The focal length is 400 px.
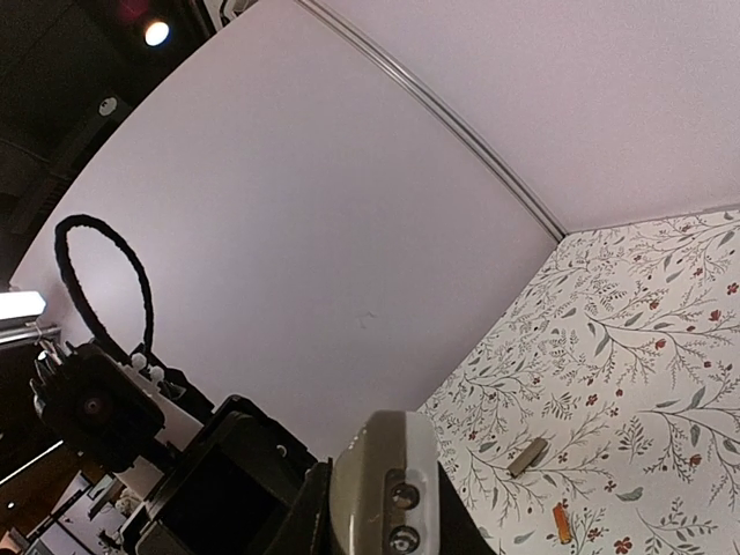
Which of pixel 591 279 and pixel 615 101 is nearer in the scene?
pixel 615 101

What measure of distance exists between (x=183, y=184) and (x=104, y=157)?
0.747 ft

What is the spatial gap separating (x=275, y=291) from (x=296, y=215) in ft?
0.536

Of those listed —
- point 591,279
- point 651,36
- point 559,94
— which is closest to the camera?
point 651,36

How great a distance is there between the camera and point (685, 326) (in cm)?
34.4

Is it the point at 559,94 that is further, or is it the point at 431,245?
the point at 431,245

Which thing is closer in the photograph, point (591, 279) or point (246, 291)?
point (591, 279)

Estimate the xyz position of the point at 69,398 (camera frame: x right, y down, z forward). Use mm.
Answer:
(-109, 44, 109)

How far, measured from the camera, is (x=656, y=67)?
1.173ft

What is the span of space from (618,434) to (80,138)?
3.230 meters

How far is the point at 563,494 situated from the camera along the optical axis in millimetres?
329

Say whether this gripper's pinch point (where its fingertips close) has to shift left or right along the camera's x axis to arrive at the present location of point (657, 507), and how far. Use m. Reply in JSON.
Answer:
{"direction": "right", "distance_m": 0.236}

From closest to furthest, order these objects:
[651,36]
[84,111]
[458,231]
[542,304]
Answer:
[651,36] < [542,304] < [458,231] < [84,111]

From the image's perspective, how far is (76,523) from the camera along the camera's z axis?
2.581 metres

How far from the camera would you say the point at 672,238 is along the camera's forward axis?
46.4 centimetres

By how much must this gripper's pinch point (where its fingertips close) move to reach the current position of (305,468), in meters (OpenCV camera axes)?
(-0.033, 0.040, 0.080)

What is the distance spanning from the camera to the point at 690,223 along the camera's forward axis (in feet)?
1.448

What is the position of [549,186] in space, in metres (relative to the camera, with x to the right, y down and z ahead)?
(0.381, -0.192, 0.771)

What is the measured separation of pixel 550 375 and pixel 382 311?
397mm

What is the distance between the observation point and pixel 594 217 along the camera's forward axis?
71.6 centimetres

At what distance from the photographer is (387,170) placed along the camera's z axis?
2.717 ft

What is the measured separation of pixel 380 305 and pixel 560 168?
0.462 meters

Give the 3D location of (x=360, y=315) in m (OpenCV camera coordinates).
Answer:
(-0.024, 0.080, 0.818)

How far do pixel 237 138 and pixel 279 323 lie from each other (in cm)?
40.7

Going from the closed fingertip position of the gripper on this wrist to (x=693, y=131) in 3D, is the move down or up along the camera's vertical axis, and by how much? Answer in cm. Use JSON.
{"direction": "up", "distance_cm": 24.5}

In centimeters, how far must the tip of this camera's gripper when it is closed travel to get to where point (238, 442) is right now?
8.8

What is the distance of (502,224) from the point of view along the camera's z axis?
33.90 inches
